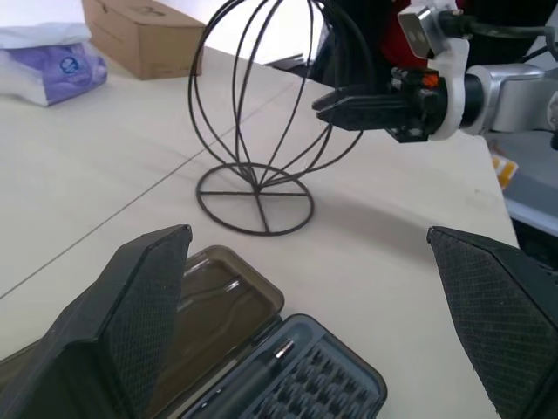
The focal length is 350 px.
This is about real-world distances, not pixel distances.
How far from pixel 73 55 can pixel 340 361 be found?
497mm

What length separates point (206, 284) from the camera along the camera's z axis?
0.849 ft

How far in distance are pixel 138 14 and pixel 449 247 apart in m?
0.63

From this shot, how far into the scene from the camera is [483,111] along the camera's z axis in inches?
11.79

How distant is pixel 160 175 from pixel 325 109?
189 millimetres

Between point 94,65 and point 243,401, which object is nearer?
point 243,401

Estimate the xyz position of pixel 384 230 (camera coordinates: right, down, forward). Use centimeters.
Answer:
(11.4, 2.0, 36.9)

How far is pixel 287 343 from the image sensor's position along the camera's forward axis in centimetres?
22.0

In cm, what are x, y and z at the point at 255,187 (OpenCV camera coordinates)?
(-2.4, -2.7, 37.5)

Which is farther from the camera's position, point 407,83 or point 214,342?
point 407,83

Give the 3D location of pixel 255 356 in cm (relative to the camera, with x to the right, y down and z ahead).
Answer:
(-1.4, 8.8, 20.9)

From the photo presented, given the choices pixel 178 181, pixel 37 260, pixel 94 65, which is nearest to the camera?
pixel 37 260

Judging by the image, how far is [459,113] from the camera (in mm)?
286

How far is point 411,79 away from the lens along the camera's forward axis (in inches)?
11.22

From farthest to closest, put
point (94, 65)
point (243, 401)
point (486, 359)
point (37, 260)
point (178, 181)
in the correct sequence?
point (94, 65)
point (178, 181)
point (37, 260)
point (243, 401)
point (486, 359)

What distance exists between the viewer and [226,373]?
0.666 feet

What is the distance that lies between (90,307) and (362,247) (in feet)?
0.99

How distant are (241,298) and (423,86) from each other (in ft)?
0.74

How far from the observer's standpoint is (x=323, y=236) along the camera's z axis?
34.0 centimetres

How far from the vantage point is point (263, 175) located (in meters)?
0.39

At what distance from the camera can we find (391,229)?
37.3 cm

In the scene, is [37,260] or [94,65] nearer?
[37,260]

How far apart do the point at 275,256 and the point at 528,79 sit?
263mm
